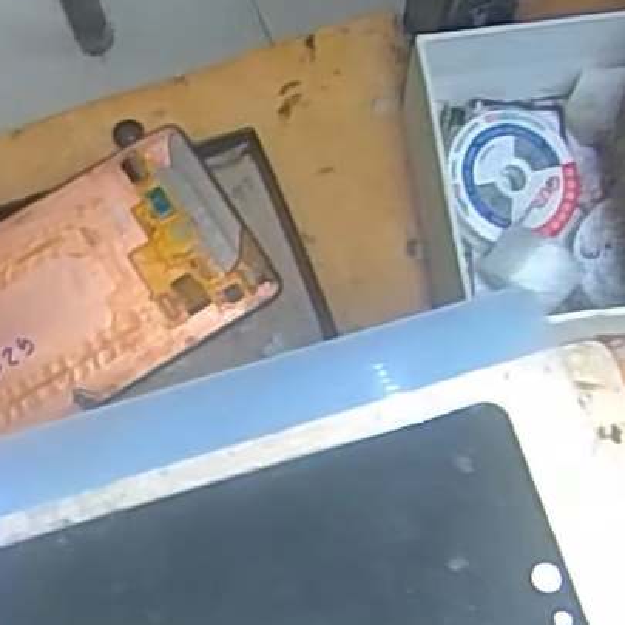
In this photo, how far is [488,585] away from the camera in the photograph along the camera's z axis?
0.587 feet

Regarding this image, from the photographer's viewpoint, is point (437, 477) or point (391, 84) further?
point (391, 84)

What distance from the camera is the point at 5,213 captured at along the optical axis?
1.085 ft

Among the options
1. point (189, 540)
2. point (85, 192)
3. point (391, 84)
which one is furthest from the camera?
point (391, 84)

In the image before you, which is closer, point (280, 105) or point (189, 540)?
point (189, 540)

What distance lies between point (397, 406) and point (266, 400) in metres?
0.025

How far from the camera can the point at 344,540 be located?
0.592ft

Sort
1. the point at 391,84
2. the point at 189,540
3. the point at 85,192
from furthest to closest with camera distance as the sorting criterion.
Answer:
the point at 391,84, the point at 85,192, the point at 189,540

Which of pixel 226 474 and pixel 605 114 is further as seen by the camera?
pixel 605 114

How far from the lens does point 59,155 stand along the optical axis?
36.0 cm

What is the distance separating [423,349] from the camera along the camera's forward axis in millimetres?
195

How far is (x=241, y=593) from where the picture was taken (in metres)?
0.177

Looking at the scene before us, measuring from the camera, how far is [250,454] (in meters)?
0.187

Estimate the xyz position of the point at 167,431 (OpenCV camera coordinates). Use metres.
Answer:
(-0.028, 0.023, 0.188)

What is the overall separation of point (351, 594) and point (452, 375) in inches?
1.83

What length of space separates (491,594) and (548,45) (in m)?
0.209

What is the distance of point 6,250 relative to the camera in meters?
0.325

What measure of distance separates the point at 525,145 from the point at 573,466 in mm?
173

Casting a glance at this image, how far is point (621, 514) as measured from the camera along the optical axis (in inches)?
7.25

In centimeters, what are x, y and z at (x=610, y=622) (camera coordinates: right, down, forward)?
(5.3, 5.5, 17.7)

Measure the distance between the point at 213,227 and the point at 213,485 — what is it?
16.3cm

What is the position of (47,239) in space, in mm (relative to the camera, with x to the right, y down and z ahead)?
(-87, -24, 327)
